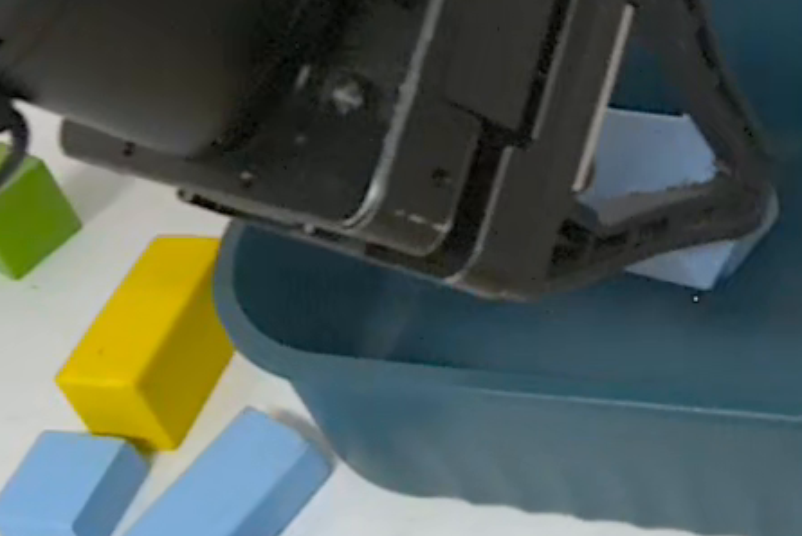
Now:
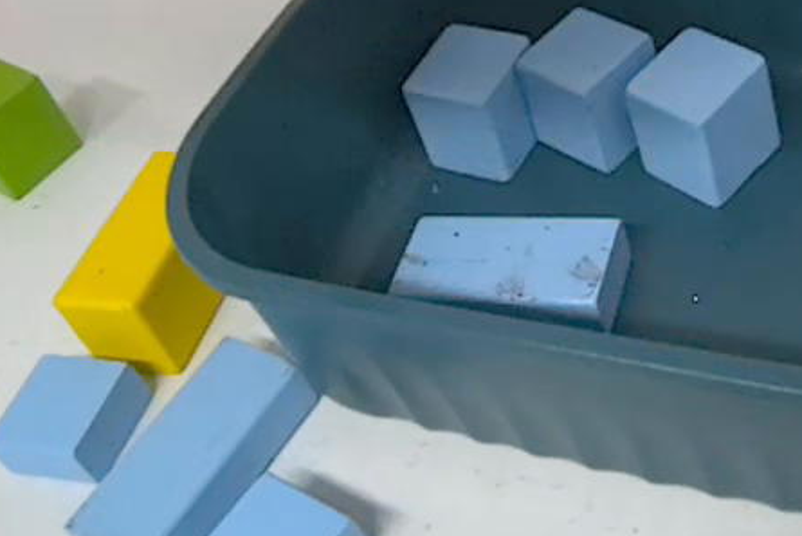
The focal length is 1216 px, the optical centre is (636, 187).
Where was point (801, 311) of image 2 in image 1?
[773, 393]
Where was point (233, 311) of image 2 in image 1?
[247, 384]
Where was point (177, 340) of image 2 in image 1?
[174, 415]
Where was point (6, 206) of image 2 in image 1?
[6, 286]
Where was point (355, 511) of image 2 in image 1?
out of view
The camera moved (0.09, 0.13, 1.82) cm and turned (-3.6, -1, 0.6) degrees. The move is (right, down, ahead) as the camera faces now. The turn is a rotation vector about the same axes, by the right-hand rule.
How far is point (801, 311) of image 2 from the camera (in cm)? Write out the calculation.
Same point in image 1: (773, 393)
Lens distortion: small, but non-square pixels can throw off triangulation
Depth by eye ≈ 31.6 cm
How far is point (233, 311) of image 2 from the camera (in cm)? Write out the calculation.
Same point in image 1: (247, 384)
Lens distortion: small, but non-square pixels can throw off triangulation
Depth by eye ≈ 36.5 cm
